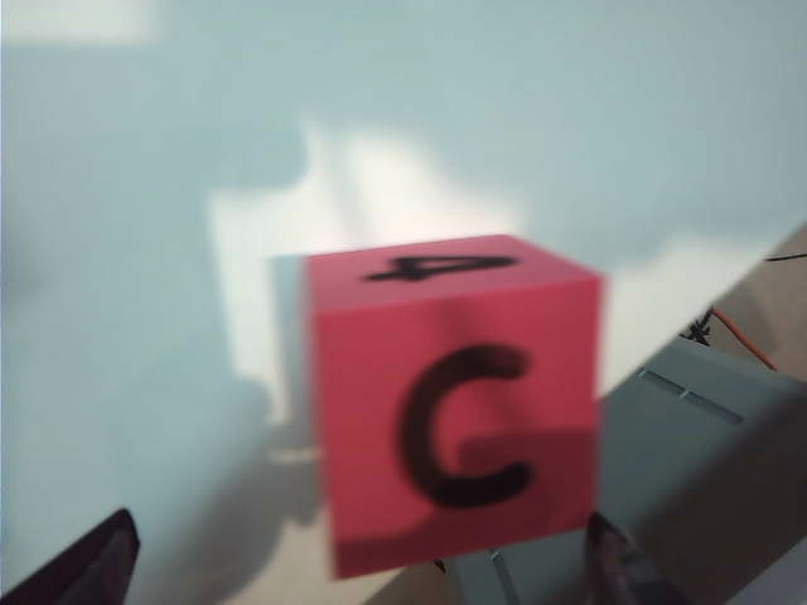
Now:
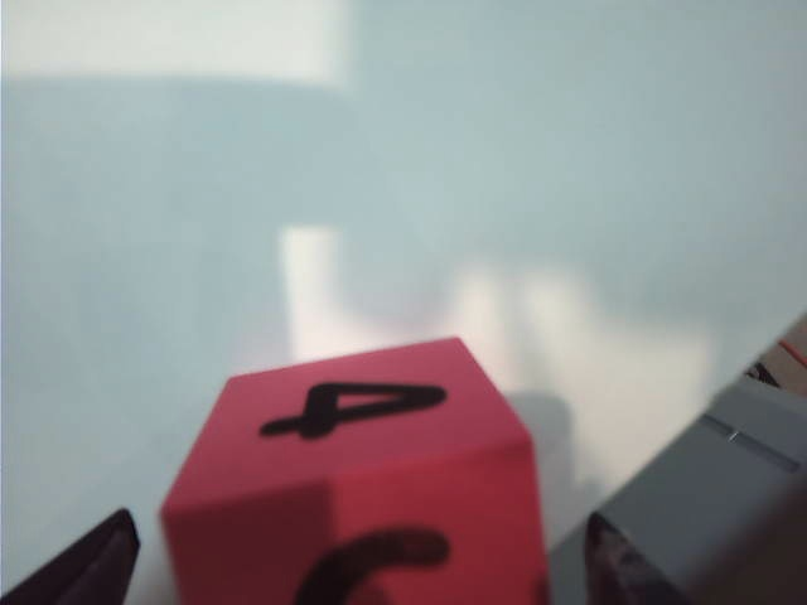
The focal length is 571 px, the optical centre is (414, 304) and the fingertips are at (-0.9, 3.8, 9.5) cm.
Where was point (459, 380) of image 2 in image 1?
[522, 253]
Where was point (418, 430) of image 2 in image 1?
[504, 276]
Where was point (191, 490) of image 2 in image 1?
[328, 305]
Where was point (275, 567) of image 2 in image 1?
[394, 367]
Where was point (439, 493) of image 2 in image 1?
[528, 316]
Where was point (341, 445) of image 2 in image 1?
[442, 283]
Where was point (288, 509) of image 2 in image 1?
[410, 320]
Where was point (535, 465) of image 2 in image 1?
[600, 300]
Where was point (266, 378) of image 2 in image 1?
[345, 256]
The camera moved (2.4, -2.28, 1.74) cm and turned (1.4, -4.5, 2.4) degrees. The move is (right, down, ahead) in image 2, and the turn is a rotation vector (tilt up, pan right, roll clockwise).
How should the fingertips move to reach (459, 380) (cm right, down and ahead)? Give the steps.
In image 1: (522, 253)
Lens distortion: small
With the camera's turn undone = (522, 253) rotated by (-1.4, 4.5, -2.4) degrees = (567, 261)
Disparity in y = 261 − 380 = -119 px
Pixels from centre = 261 − 304 = -43 px
Depth = (focal length × move down − pixels from centre × move ahead) / disparity = (571 × (-2.28) − (-43) × 1.74) / (-119) = (-1301.88 − (-74.82)) / (-119) = -1227.06 / (-119) = 10.3 cm
Right of the camera = (x − centre x) × depth / focal length = (459 − 414) × 10.3 / 571 = 0.8 cm
Down from the camera = (y − centre y) × depth / focal length = (380 − 304) × 10.3 / 571 = 1.4 cm
Offset = (right, down, depth) − fingertips = (0.8, 1.4, 10.3) − (-0.9, 3.8, 9.5) = (1.7, -2.4, 0.8) cm
Between the fingers? no
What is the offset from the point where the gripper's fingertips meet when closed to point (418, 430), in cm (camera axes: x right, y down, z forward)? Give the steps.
In image 1: (504, 276)
Lens distortion: small
With the camera's turn undone = (504, 276) rotated by (-1.4, 4.5, -2.4) degrees = (550, 285)
Disparity in y = 285 − 430 = -145 px
Pixels from centre = 285 − 304 = -19 px
Depth = (focal length × move down − pixels from centre × move ahead) / disparity = (571 × (-2.28) − (-19) × 1.74) / (-145) = (-1301.88 − (-33.06)) / (-145) = -1268.82 / (-145) = 8.8 cm
Right of the camera = (x − centre x) × depth / focal length = (418 − 414) × 8.8 / 571 = 0.1 cm
Down from the camera = (y − centre y) × depth / focal length = (430 − 304) × 8.8 / 571 = 1.9 cm
Offset = (right, down, depth) − fingertips = (0.1, 1.9, 8.8) − (-0.9, 3.8, 9.5) = (1.0, -1.9, -0.7) cm
Between the fingers? no
